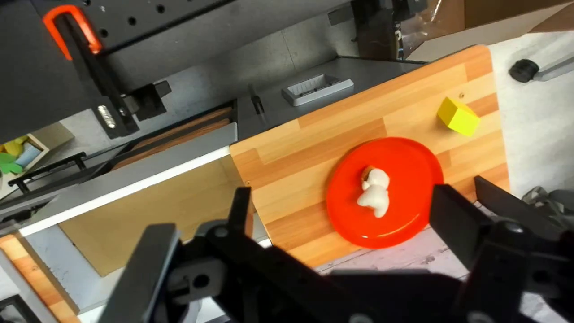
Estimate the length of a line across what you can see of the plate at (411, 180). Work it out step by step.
Actual size ≈ 18.7 cm
Edge pixels: (361, 246), (401, 137)
Size in pixels = √((401 − 361)² + (246 − 137)²) = 116 px
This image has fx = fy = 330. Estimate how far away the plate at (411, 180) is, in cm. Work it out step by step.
Depth = focal length × actual size ÷ size in pixels = 330 × 18.7 ÷ 116 = 53.2 cm
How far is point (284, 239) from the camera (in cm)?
52.9
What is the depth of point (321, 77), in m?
0.730
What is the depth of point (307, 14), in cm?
31.0
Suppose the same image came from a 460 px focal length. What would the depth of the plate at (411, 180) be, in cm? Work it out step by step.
Depth = focal length × actual size ÷ size in pixels = 460 × 18.7 ÷ 116 = 74.2 cm
